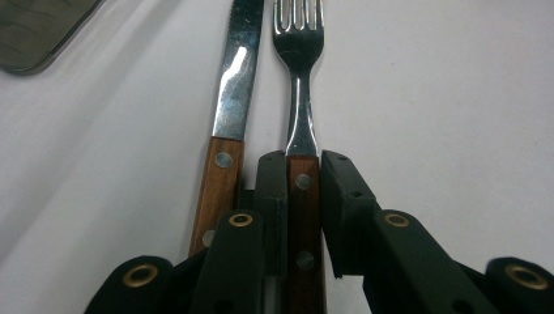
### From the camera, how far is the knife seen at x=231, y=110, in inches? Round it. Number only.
4

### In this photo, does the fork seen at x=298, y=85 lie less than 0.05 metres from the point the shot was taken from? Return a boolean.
false

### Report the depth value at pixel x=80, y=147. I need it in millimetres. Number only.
108

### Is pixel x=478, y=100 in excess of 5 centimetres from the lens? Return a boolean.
true

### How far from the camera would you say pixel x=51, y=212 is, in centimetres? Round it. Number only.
10

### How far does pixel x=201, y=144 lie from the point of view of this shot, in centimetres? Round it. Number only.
11

